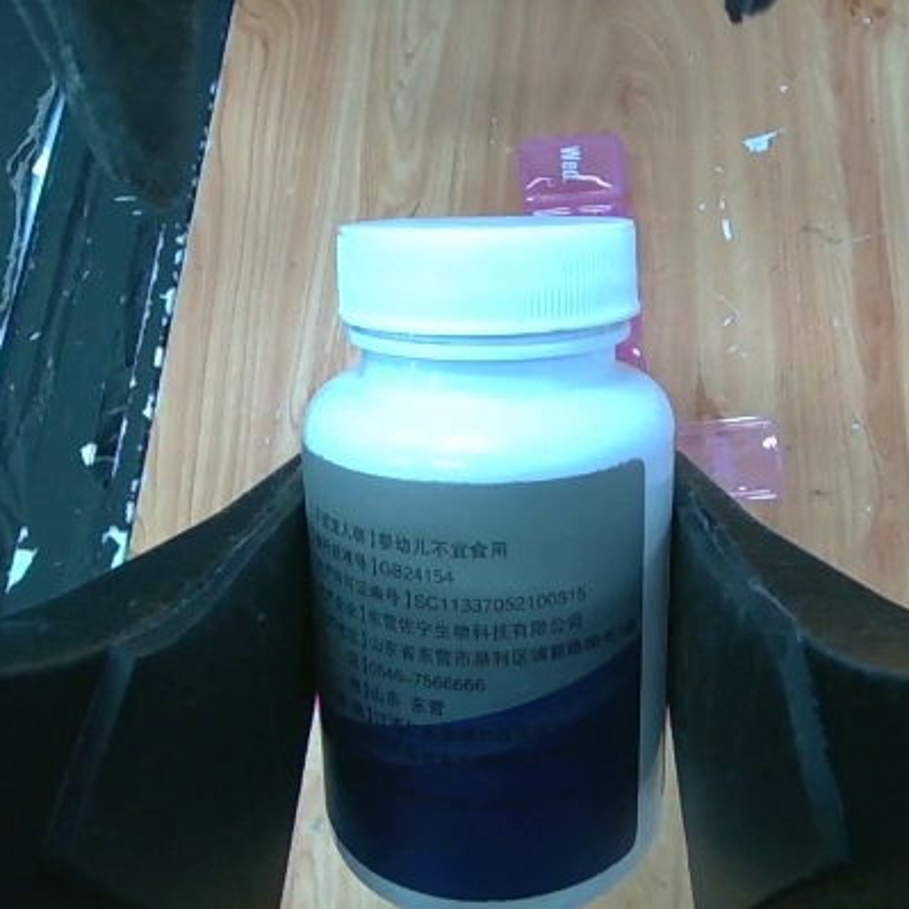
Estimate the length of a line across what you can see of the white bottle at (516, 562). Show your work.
Physical span ≈ 4.5 cm
Edge pixels: (310, 562), (666, 562)
Span in pixels = 666 − 310 = 356 px
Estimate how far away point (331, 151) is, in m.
0.36
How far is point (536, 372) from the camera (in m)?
0.10
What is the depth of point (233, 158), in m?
0.36
